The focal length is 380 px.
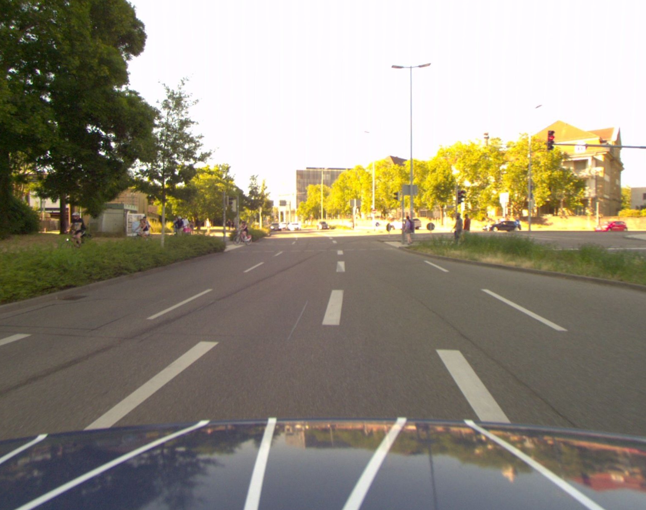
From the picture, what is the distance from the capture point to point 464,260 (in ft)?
47.3

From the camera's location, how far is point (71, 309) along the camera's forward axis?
24.1ft

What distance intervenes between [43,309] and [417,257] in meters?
13.8

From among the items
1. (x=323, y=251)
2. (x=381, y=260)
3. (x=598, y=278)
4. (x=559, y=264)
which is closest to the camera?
(x=598, y=278)

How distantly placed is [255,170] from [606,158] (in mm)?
80973

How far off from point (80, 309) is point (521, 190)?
8150cm

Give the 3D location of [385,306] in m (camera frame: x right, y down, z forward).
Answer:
(1.15, 1.00, 7.88)

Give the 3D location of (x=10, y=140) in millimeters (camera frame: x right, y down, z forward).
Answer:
(-13051, -4726, 14060)

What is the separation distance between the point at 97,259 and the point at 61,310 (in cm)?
285

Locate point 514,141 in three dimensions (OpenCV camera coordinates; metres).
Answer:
(37.39, -22.80, 80.79)

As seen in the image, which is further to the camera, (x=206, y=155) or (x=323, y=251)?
(x=323, y=251)

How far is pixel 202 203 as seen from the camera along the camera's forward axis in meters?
48.2

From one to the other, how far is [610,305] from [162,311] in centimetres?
840

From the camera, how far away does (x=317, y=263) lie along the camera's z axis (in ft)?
51.5

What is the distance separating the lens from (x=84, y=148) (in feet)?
57.2

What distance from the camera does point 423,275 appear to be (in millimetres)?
12060

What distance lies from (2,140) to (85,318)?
587 inches

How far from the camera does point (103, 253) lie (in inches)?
394

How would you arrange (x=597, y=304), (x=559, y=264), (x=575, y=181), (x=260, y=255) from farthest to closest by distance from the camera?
(x=575, y=181)
(x=260, y=255)
(x=559, y=264)
(x=597, y=304)

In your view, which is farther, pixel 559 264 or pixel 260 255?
pixel 260 255

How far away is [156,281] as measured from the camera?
34.9 ft

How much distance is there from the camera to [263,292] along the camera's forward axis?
9111 millimetres

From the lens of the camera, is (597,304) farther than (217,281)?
No
